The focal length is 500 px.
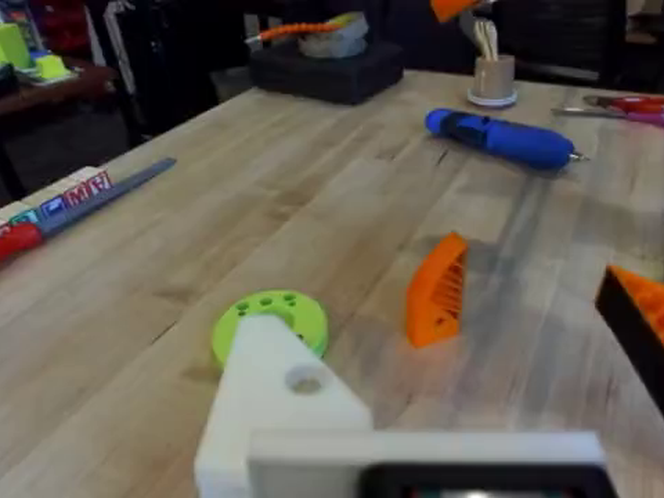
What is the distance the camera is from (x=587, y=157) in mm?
624

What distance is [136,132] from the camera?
282.0 cm

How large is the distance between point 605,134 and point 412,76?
0.38m

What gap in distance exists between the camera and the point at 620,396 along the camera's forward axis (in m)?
0.33

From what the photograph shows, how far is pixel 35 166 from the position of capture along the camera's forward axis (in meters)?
2.94

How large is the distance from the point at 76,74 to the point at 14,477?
1.40 m

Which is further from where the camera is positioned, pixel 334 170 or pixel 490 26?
pixel 490 26

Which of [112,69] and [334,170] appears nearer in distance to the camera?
[334,170]

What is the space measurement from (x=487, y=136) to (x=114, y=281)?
458 millimetres

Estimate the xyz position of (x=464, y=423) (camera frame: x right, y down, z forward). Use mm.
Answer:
(88, 117, 329)

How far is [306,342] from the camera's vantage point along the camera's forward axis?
376mm

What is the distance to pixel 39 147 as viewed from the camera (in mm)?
3157

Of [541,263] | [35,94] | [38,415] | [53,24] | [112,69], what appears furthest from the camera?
[53,24]

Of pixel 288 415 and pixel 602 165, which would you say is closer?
pixel 288 415

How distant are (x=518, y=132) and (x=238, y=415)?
0.59 metres

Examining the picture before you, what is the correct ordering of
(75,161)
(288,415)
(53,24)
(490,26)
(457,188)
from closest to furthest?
(288,415) < (457,188) < (490,26) < (75,161) < (53,24)

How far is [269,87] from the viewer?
913 millimetres

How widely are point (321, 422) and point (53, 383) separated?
1.211 ft

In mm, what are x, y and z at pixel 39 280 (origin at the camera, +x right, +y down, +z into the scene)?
(-279, 30, 505)

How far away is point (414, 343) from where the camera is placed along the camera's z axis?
386mm

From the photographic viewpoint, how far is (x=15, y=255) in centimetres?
54.4

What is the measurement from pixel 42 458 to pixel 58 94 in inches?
52.22

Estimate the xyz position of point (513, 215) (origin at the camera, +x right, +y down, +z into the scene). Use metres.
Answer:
(0.196, -0.036, 0.529)
